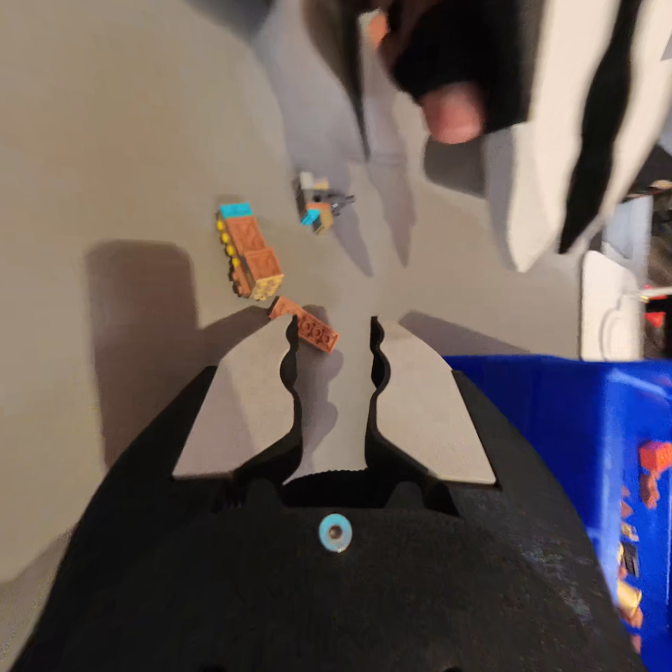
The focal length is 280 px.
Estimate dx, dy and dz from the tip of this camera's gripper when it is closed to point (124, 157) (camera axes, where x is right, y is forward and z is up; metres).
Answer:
(-0.111, 0.004, 0.085)

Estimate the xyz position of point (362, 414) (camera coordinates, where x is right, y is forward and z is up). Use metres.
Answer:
(0.020, 0.208, -0.058)

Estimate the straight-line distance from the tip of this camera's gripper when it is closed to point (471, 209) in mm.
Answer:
218

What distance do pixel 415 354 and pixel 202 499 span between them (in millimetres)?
76

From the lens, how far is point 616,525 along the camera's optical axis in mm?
107

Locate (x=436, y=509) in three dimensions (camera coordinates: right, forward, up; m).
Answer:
(0.023, 0.065, -0.040)

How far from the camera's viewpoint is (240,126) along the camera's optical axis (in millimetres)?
177

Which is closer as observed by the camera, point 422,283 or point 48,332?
point 48,332

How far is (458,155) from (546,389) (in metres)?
0.109

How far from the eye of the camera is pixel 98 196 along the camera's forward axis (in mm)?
142

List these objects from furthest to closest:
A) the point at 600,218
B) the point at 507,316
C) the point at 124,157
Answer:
1. the point at 507,316
2. the point at 124,157
3. the point at 600,218

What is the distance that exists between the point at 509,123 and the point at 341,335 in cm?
14.2

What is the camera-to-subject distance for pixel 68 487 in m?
0.133

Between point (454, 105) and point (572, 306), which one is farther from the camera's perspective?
point (572, 306)

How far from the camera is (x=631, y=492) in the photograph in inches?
8.93

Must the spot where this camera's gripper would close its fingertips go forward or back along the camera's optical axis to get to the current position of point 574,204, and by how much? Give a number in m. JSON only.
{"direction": "back", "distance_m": 0.021}

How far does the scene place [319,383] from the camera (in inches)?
7.62

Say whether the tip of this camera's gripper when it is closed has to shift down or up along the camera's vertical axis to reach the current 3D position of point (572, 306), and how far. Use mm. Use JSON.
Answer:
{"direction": "up", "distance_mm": 28}

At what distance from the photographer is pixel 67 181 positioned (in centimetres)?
13.7

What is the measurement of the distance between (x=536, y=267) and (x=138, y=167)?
1.228 ft

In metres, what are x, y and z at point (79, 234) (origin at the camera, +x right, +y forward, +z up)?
(-0.126, 0.139, 0.050)

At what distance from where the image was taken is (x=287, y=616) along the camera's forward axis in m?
0.041

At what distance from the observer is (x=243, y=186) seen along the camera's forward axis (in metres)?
0.176

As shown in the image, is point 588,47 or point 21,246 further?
point 21,246

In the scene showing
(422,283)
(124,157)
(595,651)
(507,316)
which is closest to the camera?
(595,651)

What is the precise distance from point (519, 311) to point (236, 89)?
316mm
